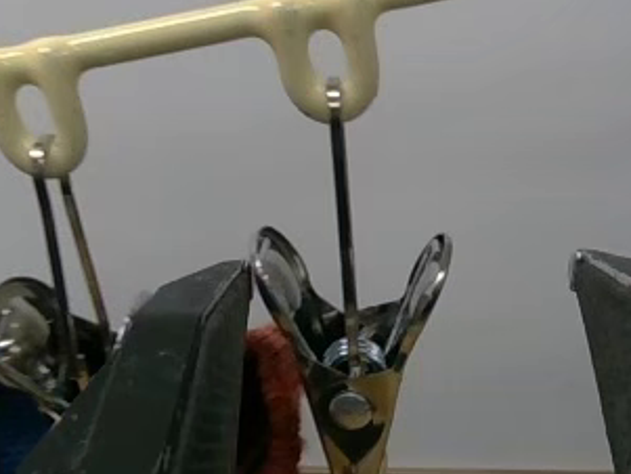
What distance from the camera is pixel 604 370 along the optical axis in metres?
0.099

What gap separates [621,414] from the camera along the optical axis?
0.092 meters

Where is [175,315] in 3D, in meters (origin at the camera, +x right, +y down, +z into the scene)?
(-0.014, 0.008, 0.083)

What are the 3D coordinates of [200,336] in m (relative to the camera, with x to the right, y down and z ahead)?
(-0.011, 0.009, 0.080)

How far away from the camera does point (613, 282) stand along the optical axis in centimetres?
9.5

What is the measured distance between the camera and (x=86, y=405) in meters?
0.075

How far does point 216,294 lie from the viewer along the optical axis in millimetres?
90

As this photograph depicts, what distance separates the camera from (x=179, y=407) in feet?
0.234

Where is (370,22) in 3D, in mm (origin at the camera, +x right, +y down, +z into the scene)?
(11, -44, 167)

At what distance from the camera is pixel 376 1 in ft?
0.542

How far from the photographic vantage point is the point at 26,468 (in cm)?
7.2

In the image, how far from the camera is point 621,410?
92 millimetres
